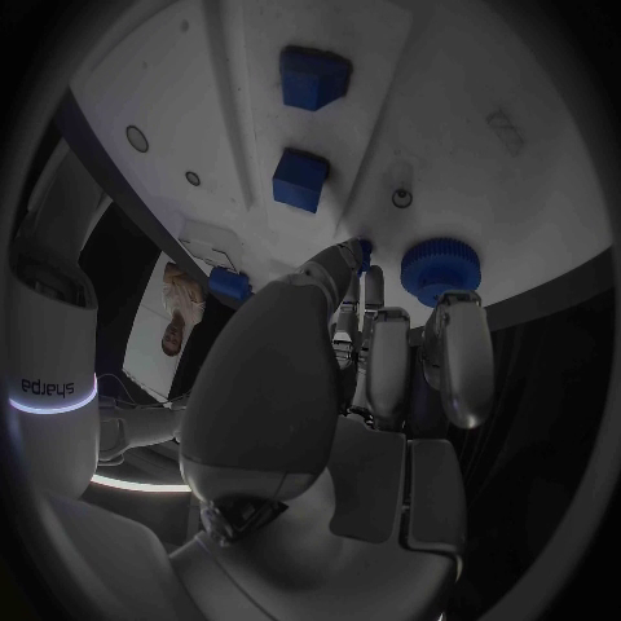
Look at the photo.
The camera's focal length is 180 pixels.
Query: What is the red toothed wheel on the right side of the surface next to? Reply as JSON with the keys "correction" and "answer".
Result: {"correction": "The toothed wheel is blue, not red.", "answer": "It is next to the robot hand's fingertips."}
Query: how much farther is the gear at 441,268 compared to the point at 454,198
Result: By about 1.1 inches.
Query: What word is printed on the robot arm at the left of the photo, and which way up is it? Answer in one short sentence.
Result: The word "sharpa" is printed there, and it appears upside down.
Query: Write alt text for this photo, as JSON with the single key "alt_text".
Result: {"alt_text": "Dim fisheye view of a robot hand reaching toward a pale surface that holds several blue parts."}
